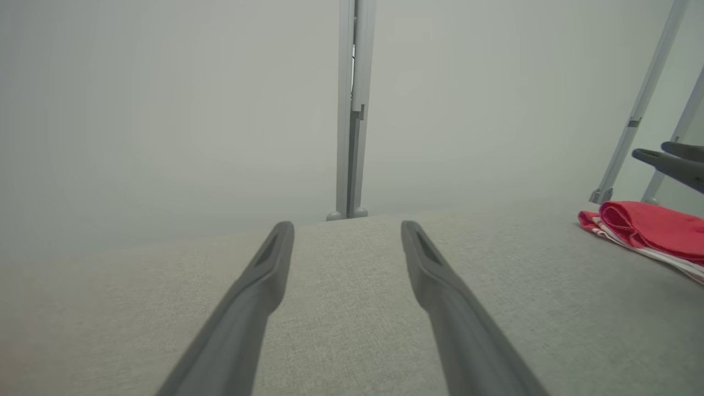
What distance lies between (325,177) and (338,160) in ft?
0.17

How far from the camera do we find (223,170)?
1.849ft

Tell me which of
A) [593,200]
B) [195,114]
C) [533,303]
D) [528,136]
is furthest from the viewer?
[593,200]

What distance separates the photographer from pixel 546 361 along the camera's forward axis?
0.18 meters

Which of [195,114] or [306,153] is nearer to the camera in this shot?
[195,114]

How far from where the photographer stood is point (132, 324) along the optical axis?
0.20 m

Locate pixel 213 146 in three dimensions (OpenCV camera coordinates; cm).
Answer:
(-27.7, -13.1, 53.9)

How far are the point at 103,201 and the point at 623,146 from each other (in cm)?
151.6

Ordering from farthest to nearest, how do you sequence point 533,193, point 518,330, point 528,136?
1. point 533,193
2. point 528,136
3. point 518,330

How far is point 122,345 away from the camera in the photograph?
7.25 inches

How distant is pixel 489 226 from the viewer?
371 millimetres

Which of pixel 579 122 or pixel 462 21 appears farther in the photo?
pixel 579 122

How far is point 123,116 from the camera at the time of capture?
0.47 metres

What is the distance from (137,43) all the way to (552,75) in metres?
0.95

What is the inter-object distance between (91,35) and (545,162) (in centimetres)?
112.6

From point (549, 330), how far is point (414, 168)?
0.54 meters

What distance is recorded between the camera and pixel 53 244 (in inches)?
20.35

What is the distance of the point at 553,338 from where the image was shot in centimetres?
20.0

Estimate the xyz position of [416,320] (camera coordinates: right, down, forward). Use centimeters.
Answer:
(5.1, 8.7, 21.2)

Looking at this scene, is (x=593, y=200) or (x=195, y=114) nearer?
(x=195, y=114)

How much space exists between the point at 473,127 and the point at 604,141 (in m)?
0.56

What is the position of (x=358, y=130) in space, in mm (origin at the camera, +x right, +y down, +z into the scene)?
(17, -187, 628)

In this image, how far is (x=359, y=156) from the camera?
2.145 ft
